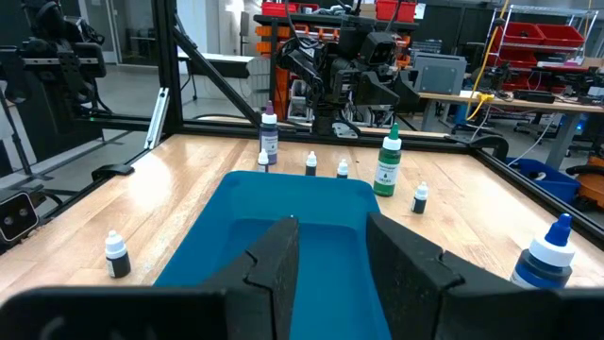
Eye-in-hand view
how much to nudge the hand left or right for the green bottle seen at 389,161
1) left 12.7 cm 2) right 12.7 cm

2

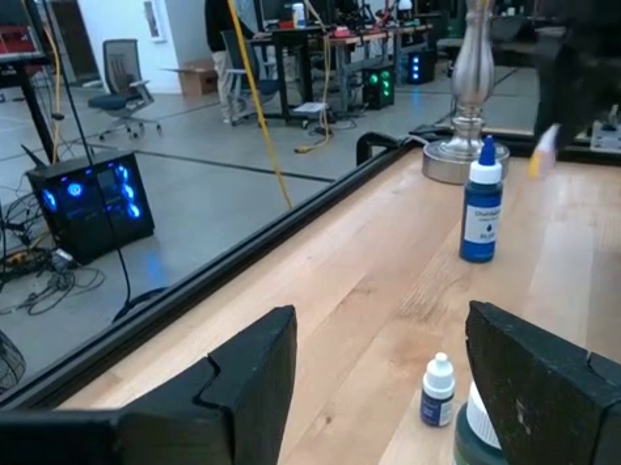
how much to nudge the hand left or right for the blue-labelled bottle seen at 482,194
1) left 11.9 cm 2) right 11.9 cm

2

